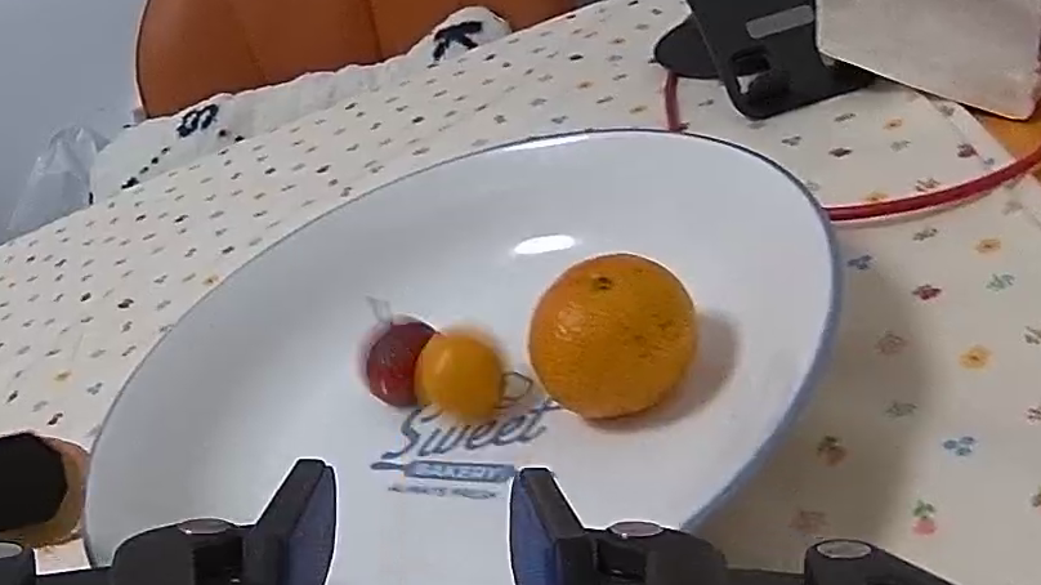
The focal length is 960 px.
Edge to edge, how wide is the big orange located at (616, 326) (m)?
about 0.041m

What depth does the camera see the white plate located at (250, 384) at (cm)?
about 29.9cm

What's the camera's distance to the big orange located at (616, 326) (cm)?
about 22.2cm

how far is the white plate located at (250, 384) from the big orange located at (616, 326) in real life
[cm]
about 12.8cm

